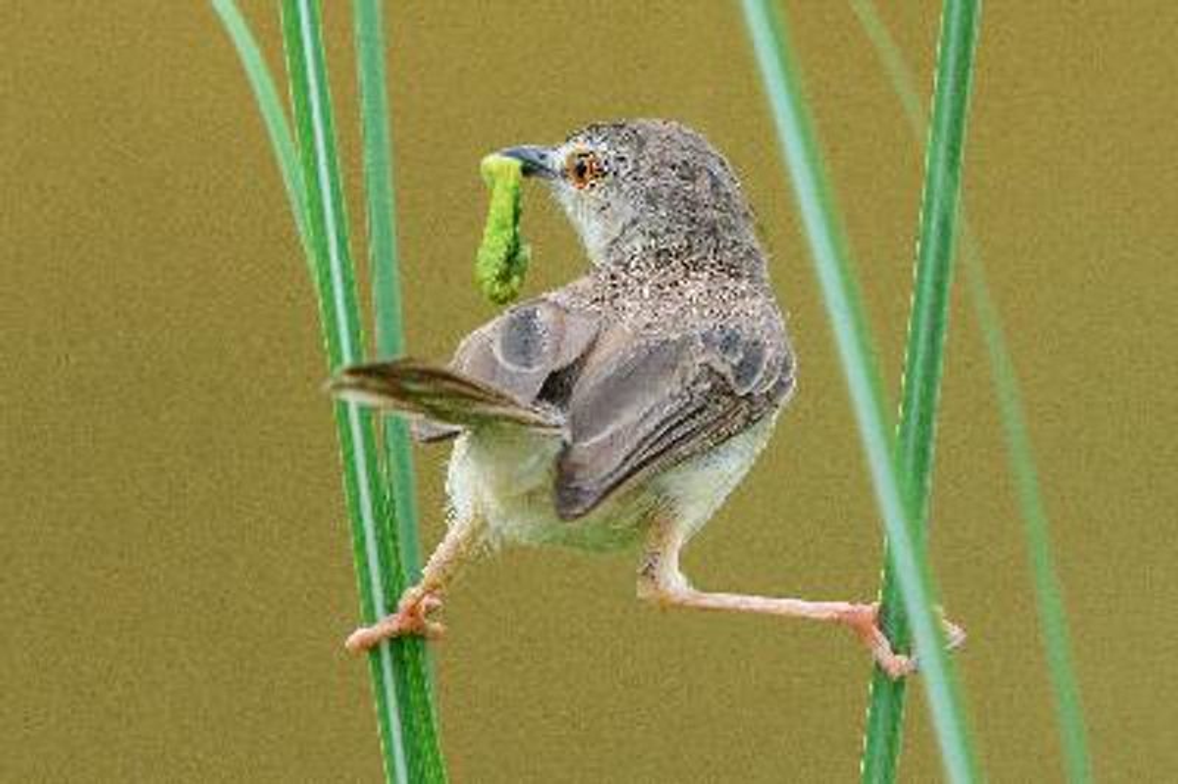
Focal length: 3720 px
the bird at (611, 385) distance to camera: 0.396 m.
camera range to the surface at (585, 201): 0.459 m.
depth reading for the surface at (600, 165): 0.454 m.
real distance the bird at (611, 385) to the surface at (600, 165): 0.064 m.
